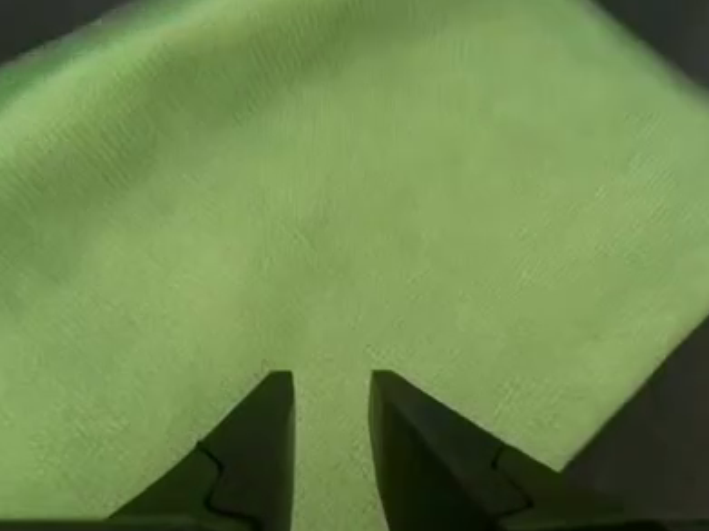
Find the gripper displacement, left-right and up-down in the camera view, that aligns it with the green towel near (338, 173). Give it in inches. Format: JSON Positive means right and up.
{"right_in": 0.2, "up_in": 1.3}
By how much should the gripper move forward to bring its tips level with the green towel? Give it in inches. Format: JSON
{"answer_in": 2.8}
